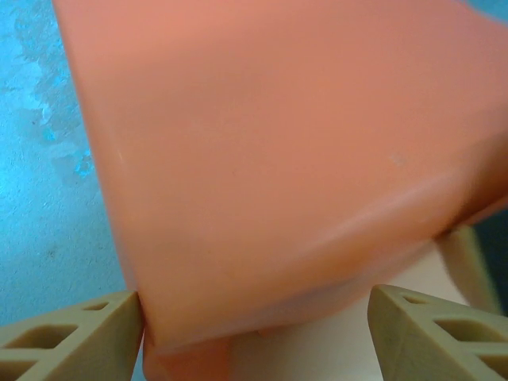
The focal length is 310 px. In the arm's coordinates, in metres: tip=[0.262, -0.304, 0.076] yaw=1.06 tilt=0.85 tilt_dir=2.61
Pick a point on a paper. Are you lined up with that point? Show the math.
Paper: at (262, 159)
Spot straight below the gripper: (253, 301)
Offset right in the picture: about 0.002 m
Offset up in the picture: about 0.039 m
Picture right, in the arm's axes = (cos(yaw), sin(yaw)) = (cos(1.06), sin(1.06)) = (0.489, 0.872)
Picture up, in the arm's axes = (-sin(yaw), cos(yaw)) = (-0.872, 0.489)
Move = offset right * picture right + offset up * picture up = 0.002 * (0.489, 0.872) + 0.039 * (-0.872, 0.489) = (-0.033, 0.021) m
Goal = tip + move = (0.262, -0.304) + (-0.033, 0.021) = (0.229, -0.283) m
Distance to move = sqrt((-0.033)^2 + 0.021^2) = 0.039 m
Lined up (within 0.02 m)? 0.039 >= 0.02, so no
